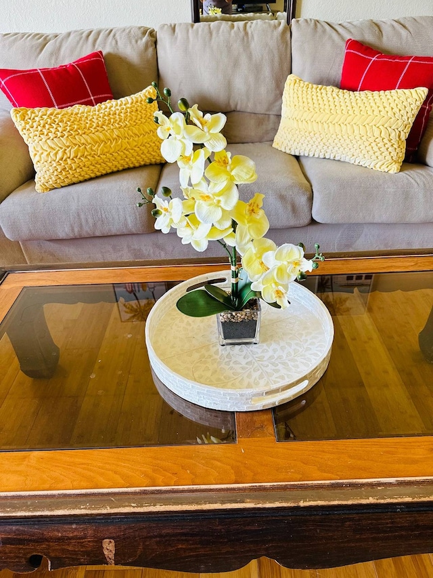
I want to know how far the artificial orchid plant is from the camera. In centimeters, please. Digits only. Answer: 110
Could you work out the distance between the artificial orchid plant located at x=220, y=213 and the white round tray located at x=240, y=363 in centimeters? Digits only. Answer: 36
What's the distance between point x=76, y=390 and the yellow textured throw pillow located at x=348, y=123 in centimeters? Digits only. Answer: 136
